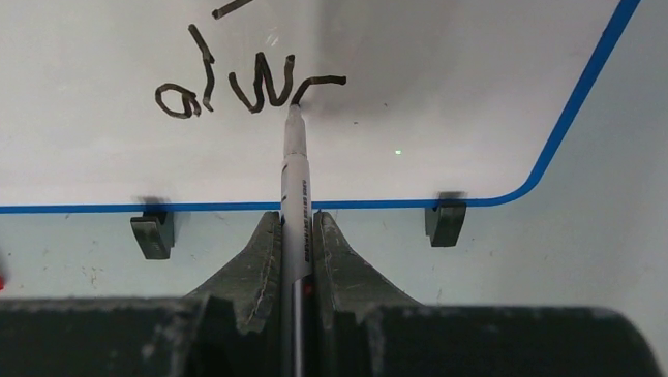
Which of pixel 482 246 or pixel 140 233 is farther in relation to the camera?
pixel 482 246

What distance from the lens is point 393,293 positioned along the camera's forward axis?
84mm

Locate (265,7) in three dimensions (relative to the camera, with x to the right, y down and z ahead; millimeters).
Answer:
(-22, -59, 142)

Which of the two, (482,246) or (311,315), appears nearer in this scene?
(311,315)

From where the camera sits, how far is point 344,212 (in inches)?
9.88

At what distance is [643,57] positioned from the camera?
0.824 ft

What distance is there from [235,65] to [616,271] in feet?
0.772

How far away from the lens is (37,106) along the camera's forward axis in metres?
0.171

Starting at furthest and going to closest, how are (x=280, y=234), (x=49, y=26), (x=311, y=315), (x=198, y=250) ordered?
(x=198, y=250) > (x=49, y=26) > (x=280, y=234) > (x=311, y=315)

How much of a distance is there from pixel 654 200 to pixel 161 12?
0.268m

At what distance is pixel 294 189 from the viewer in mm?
144

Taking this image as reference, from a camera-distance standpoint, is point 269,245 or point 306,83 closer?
point 269,245

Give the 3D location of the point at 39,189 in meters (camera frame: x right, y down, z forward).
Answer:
(-0.148, 0.001, 0.213)

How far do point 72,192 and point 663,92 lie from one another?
32.0 centimetres

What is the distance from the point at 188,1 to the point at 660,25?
25.3cm

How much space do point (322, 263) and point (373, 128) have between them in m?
0.098

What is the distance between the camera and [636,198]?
10.09 inches

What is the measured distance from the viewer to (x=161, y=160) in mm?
199

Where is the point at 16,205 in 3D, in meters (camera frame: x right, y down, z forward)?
(-0.168, 0.009, 0.223)

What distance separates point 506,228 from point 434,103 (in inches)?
4.38

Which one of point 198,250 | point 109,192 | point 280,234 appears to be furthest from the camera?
point 198,250

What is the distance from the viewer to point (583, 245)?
0.257 metres

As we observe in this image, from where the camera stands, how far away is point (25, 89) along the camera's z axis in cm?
16.4
